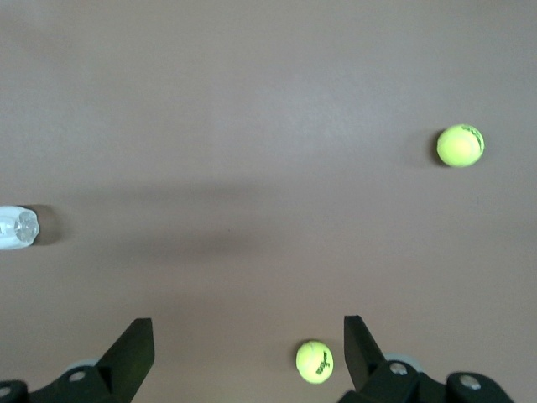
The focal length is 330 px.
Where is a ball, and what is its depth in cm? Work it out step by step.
Location: (461, 143)
Edge pixels: (461, 124), (461, 166)
Size in the image = 166 - 124 = 42 px
Actual size ≈ 6.7 cm
Depth = focal length × actual size / size in the image = 330 × 6.7 / 42 = 52.6 cm
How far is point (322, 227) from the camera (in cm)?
58.7
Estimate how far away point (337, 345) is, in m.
0.627
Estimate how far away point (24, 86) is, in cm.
54.9
